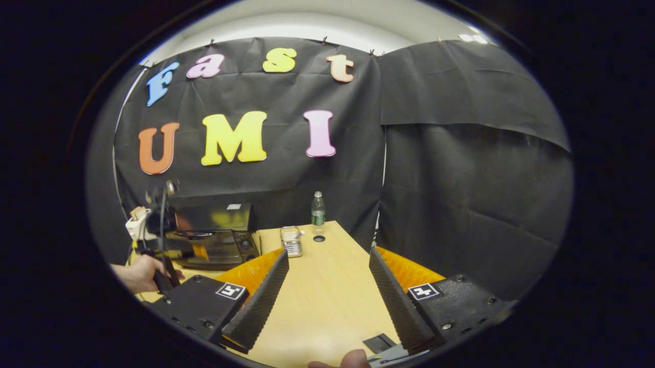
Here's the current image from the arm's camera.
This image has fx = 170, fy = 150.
Looking through the camera, the point at (333, 257) is about 56.9 cm away.
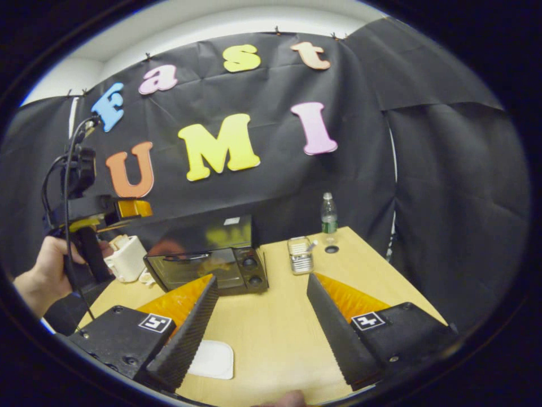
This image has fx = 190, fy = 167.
Looking through the camera, the point at (228, 257) is about 45.3 cm away.
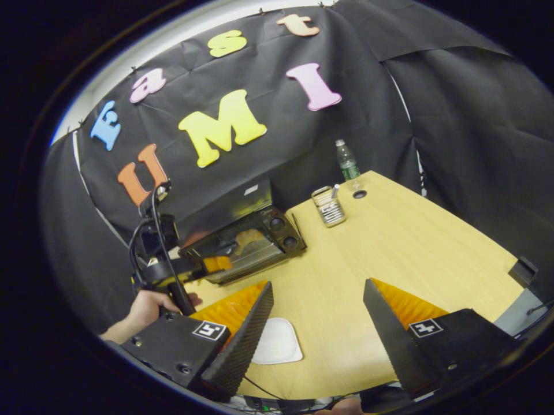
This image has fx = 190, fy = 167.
Looking through the camera, the point at (412, 322) is about 6.1 cm away.
